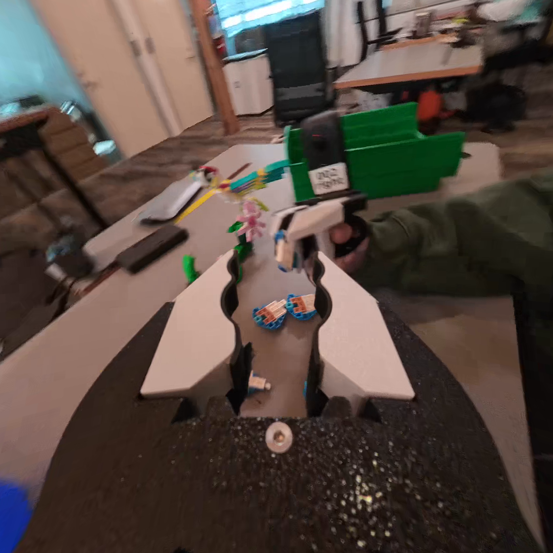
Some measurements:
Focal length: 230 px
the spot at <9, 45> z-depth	8.0 ft
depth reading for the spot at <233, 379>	0.2 ft
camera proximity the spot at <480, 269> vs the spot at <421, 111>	the spot at <480, 269>
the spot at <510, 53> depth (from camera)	6.6 ft
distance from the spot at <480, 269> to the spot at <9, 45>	14.5 ft
